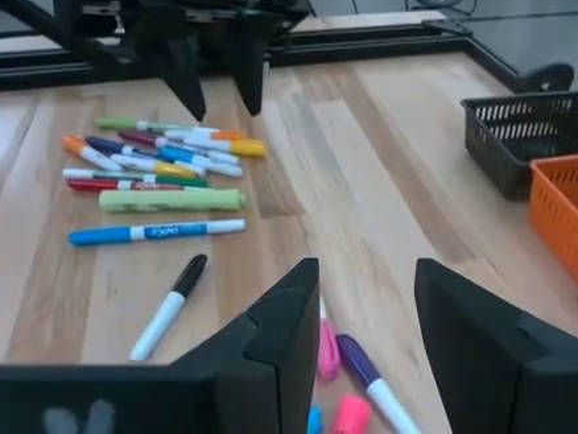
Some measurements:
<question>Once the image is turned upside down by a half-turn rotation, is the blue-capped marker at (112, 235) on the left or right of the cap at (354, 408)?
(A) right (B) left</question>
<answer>(A) right</answer>
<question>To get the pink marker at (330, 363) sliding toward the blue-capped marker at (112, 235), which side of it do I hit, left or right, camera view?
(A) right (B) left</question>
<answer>(A) right</answer>
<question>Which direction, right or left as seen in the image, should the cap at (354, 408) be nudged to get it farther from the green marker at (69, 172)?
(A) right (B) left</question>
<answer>(A) right</answer>
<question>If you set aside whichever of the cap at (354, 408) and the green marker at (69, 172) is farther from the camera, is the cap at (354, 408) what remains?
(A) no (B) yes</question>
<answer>(B) yes</answer>
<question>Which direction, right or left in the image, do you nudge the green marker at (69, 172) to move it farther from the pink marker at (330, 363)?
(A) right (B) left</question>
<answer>(B) left</answer>
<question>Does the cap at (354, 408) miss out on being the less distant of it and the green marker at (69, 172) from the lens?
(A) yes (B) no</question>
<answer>(B) no</answer>
